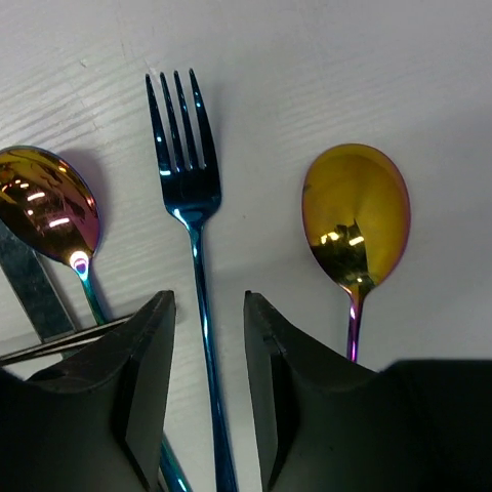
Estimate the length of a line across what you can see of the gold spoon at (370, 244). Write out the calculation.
True size ≈ 3.4 cm
Opposite edges: (319, 262), (408, 232)
Size in the image = √((408 - 319)² + (262 - 232)²) = 94 px
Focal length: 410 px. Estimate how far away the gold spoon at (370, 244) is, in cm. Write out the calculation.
Depth = focal length × true size / size in the image = 410 × 3.4 / 94 = 14.8 cm
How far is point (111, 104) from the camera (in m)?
0.158
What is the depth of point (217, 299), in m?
0.174
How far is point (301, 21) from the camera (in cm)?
14.6
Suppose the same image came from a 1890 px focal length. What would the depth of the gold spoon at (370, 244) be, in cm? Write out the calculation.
Depth = focal length × true size / size in the image = 1890 × 3.4 / 94 = 68.4 cm
